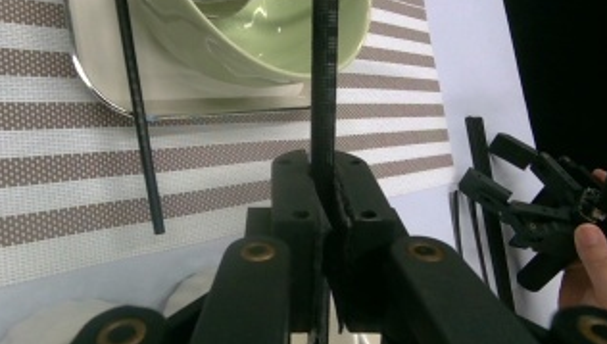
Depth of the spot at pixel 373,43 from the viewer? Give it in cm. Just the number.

33.0

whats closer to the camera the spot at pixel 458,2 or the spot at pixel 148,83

spot at pixel 148,83

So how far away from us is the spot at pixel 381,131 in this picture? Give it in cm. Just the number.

32.1

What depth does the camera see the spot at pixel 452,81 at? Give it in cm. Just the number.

40.7

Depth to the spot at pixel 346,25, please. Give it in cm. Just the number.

21.7

